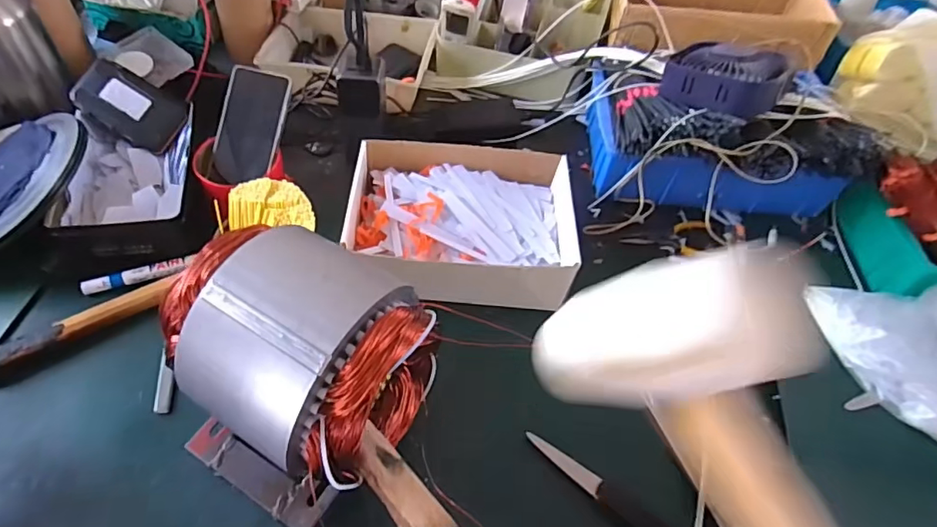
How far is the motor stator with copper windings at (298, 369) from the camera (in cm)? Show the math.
Endpoints: (187, 267), (406, 433)
Actual size ≈ 20.2 cm
Apparent size = √((406 - 187)² + (433 - 267)²) = 275 px
Focal length ≈ 530 px
Distance = focal length · actual size / apparent size = 530 · 20.2 / 275 = 38.9 cm
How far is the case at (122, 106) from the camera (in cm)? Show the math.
Endpoints: (78, 80), (177, 135)
Actual size ≈ 14.3 cm
Apparent size = √((177 - 78)² + (135 - 80)²) = 113 px
Distance = focal length · actual size / apparent size = 530 · 14.3 / 113 = 67.1 cm
